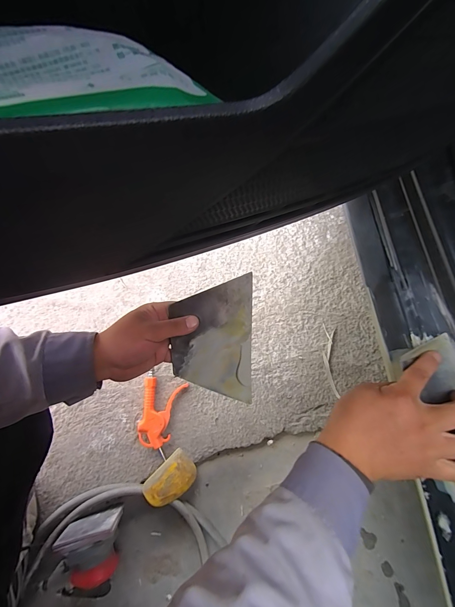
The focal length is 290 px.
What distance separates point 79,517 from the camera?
1.775 feet

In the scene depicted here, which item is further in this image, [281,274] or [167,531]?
[281,274]

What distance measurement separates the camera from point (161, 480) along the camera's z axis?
0.550 metres

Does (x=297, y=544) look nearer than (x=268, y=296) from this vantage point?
Yes

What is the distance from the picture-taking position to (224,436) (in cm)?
60.4

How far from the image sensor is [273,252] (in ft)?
2.374

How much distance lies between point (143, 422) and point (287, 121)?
592 mm

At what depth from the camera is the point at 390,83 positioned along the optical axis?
136mm

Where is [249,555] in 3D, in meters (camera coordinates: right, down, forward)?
(0.018, 0.209, 0.240)

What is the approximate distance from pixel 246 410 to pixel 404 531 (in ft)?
1.238

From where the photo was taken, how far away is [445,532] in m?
0.316

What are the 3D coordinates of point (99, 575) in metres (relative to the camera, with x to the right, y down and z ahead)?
(-0.214, 0.455, 0.484)

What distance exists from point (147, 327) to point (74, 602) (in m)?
0.559

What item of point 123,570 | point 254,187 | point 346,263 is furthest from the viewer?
point 346,263

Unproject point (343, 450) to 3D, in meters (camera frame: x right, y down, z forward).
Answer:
(0.116, 0.146, 0.288)

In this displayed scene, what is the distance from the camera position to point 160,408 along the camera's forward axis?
0.605 metres

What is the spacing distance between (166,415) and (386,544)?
19.50 inches

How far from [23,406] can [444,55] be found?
439 millimetres

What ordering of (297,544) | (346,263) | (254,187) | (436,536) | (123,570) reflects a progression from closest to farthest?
(254,187), (297,544), (436,536), (123,570), (346,263)

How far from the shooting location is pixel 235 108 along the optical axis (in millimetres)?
108

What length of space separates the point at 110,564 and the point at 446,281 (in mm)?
670

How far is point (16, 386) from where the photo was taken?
30.8 centimetres

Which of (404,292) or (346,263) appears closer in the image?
(404,292)
